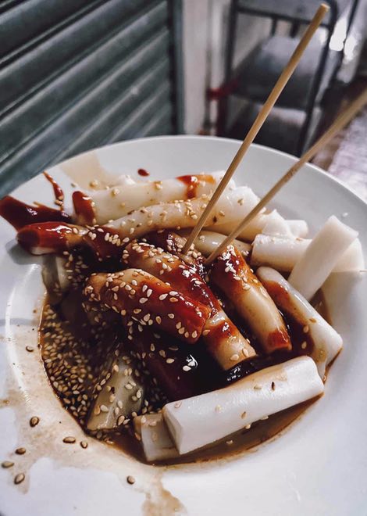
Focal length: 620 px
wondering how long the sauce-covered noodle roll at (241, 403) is Approximately 6.0 centimeters.
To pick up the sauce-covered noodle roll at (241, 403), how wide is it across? Approximately 1.6 centimeters.
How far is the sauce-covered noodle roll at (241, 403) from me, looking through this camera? Approximately 23.5 centimeters.
